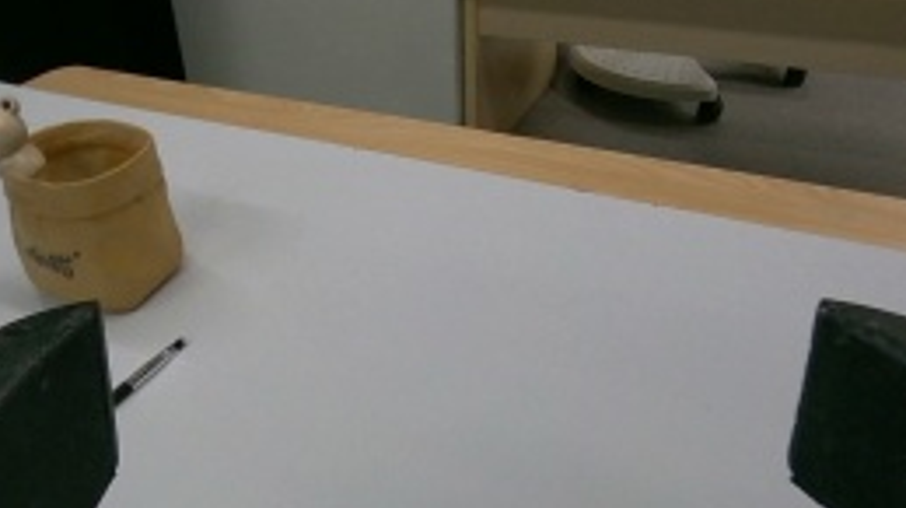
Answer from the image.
Looking at the picture, what's the actual width of the tan sack-shaped holder (inches)?
About 3.1 in.
How far apart, point to point, are the thin black brush at x=148, y=373 and the tan sack-shaped holder at x=89, y=211 (inches)?
About 3.2 in.
What depth does the camera see the thin black brush at (inches)?
About 13.8 in.
